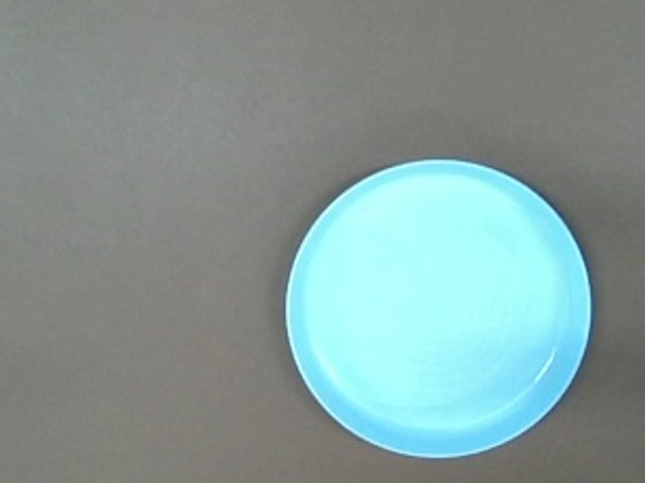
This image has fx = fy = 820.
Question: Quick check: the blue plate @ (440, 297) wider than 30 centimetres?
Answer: No

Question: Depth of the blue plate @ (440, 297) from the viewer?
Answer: About 50.7 centimetres

